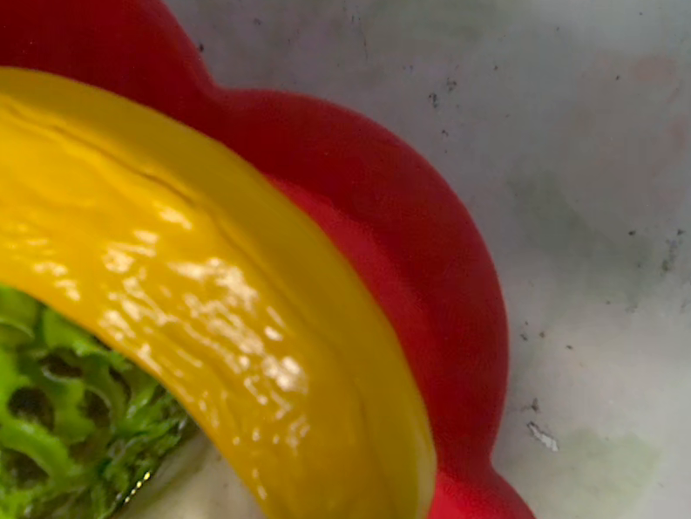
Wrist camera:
Give me the depth of the spot at (491, 290). I need it in meters. Round it. 0.12 m
Find the distance between the spot at (491, 290) and the spot at (311, 29). I need it in meters. Round it. 0.08 m
Ranking the spot at (285, 5) and the spot at (85, 141) by distance from the camera, which comes out farther? the spot at (285, 5)
The spot at (85, 141) and the spot at (482, 425): distance? I need it in meters. Round it. 0.09 m
